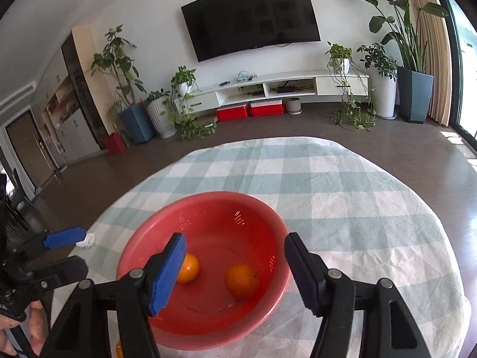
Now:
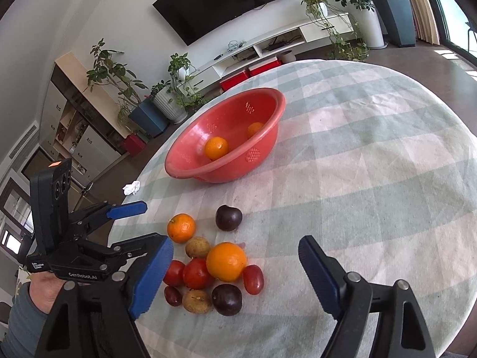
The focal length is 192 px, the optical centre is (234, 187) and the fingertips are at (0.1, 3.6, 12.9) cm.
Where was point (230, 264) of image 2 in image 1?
out of view
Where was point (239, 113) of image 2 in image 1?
[224, 218]
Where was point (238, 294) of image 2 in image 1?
out of view
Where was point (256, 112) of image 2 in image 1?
[246, 227]
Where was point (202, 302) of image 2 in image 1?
out of view
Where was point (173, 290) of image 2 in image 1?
out of view
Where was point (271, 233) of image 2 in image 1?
out of view
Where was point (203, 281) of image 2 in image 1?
out of view
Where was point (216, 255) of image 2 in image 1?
out of view
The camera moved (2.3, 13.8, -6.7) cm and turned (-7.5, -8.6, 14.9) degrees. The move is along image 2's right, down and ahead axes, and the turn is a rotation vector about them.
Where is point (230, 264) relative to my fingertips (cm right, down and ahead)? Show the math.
Match in image 1: out of view, so can't triangulate
Estimated depth ≈ 15.5 cm
Right of the camera ≈ -0.3 cm
Down from the camera ≈ 6.6 cm
From the fingertips = (right, down, depth) - fingertips = (-0.3, 6.6, 15.5) - (0.1, 3.6, 12.9) = (-0.4, 3.0, 2.6) cm
Would the fingertips close on that exact spot? no
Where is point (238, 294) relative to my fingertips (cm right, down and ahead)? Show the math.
Match in image 1: out of view, so can't triangulate
Estimated depth ≈ 14.5 cm
Right of the camera ≈ 0.3 cm
Down from the camera ≈ 9.2 cm
From the fingertips = (right, down, depth) - fingertips = (0.3, 9.2, 14.5) - (0.1, 3.6, 12.9) = (0.2, 5.6, 1.6) cm
Would the fingertips close on that exact spot? no
